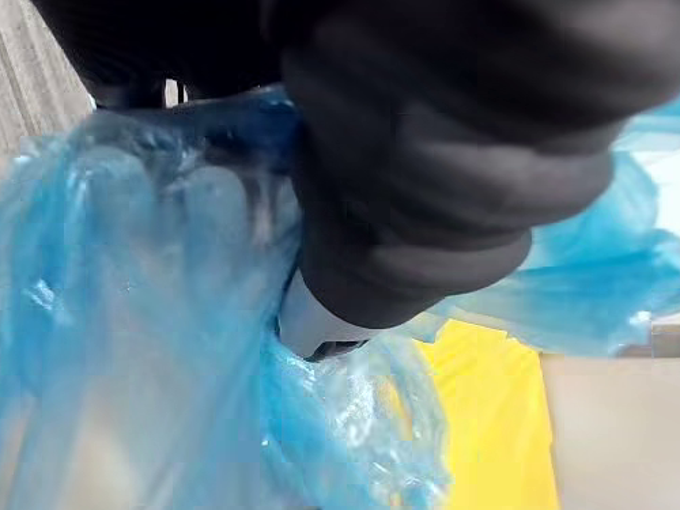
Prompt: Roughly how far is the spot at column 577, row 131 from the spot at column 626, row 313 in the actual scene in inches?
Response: 2.6 inches

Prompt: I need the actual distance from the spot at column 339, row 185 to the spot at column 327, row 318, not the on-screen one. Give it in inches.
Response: 1.4 inches

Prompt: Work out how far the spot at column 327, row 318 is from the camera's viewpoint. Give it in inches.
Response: 3.5 inches

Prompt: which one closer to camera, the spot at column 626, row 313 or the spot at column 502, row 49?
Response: the spot at column 502, row 49

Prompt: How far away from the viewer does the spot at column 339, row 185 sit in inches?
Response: 2.6 inches

